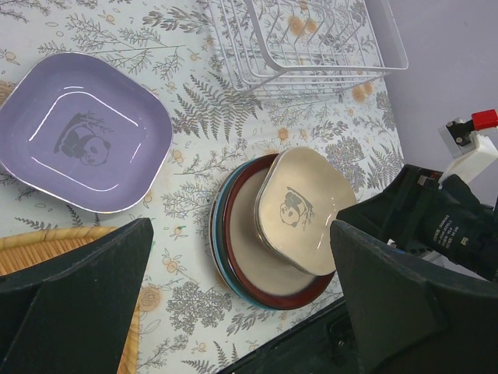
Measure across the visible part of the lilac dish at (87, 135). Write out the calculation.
True size ≈ 14.3 cm
Edges: (52, 194), (114, 68)
Apparent size = √((114 − 52)² + (194 − 68)²) = 140 px
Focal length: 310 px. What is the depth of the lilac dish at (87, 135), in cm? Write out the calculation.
Distance = focal length × true size ÷ apparent size = 310 × 14.3 ÷ 140 = 31.7 cm
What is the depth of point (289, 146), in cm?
48.5
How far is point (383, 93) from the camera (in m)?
0.662
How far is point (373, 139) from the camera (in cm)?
61.4
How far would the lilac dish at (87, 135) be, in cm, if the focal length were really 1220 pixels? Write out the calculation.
Distance = focal length × true size ÷ apparent size = 1220 × 14.3 ÷ 140 = 124.6 cm
